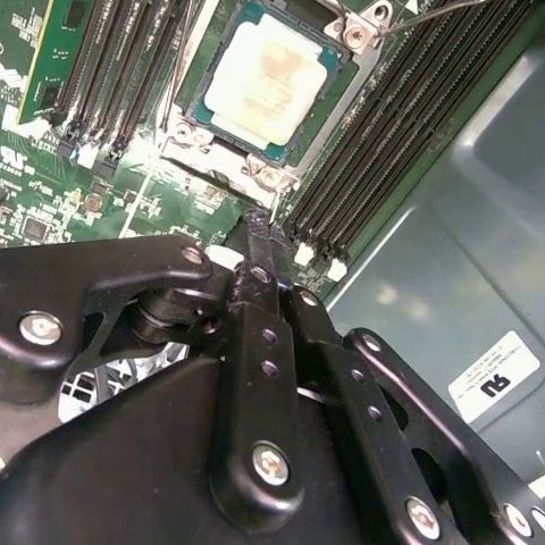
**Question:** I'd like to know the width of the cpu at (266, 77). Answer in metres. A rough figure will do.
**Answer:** 0.04 m

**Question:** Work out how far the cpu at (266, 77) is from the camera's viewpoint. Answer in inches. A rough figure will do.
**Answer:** 8 in

